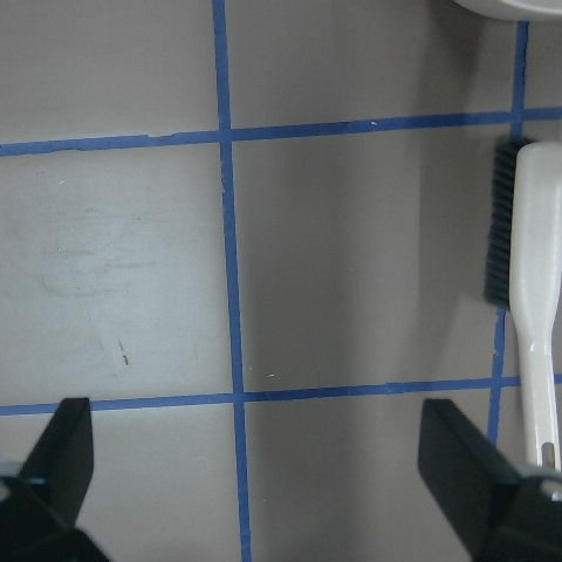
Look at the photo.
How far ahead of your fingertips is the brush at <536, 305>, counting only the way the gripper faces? approx. 27.1 cm
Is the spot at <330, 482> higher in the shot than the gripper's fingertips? no
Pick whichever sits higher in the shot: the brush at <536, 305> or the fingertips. the brush at <536, 305>
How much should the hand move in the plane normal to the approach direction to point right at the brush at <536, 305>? right: 23.2 cm, down: 3.7 cm
